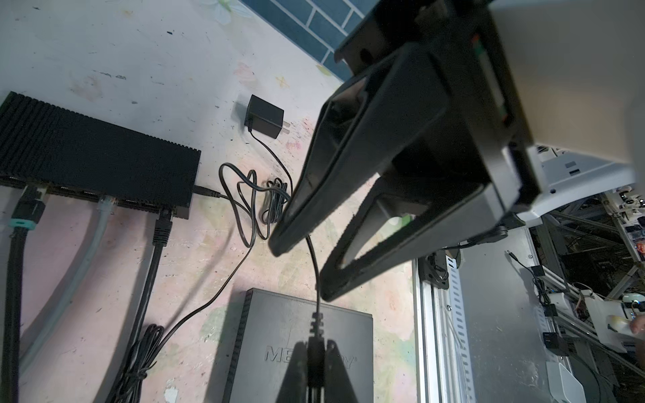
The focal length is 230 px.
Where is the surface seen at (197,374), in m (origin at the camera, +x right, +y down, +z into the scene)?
(-0.106, 0.132, 0.205)

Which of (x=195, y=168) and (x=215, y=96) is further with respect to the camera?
(x=215, y=96)

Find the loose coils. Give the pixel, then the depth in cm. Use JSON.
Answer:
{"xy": [274, 202], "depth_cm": 29.6}

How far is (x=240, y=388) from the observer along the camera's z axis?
0.656 ft

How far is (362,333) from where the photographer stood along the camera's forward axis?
0.912 ft

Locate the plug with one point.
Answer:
(316,326)

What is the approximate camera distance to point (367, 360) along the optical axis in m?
0.270

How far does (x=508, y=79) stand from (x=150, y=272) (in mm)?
261

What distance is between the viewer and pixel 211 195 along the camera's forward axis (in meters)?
0.249

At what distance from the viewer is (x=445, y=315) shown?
39.9 cm

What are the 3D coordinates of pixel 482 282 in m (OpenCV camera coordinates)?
(0.373, 0.133, 0.499)

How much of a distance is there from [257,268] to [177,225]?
9.5 centimetres

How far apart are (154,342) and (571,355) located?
89.7 cm

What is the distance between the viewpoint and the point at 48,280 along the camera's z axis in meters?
0.177

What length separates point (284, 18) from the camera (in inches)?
18.17

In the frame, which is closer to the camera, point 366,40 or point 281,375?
point 366,40

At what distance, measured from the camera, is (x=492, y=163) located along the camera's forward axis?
0.074 metres

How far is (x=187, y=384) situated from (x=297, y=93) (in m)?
0.410

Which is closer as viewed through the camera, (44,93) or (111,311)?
(111,311)

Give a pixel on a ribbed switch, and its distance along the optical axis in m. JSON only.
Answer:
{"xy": [88, 150], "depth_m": 0.196}
